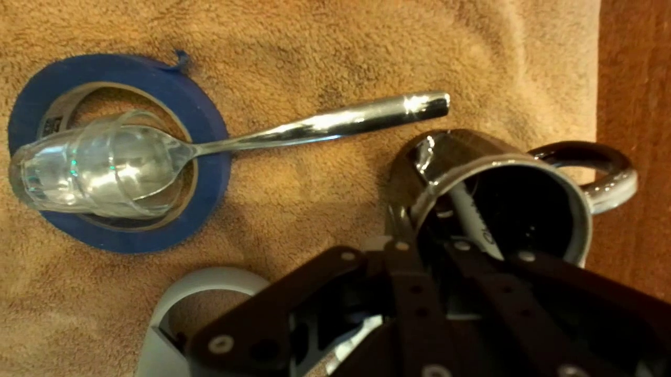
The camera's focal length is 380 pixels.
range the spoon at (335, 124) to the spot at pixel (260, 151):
5 centimeters
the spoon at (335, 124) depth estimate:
21 centimeters
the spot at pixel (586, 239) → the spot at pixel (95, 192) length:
21 centimeters
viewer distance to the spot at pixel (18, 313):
25 centimeters
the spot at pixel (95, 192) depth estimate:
18 centimeters
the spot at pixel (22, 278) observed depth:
25 centimeters
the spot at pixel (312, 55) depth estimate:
21 centimeters
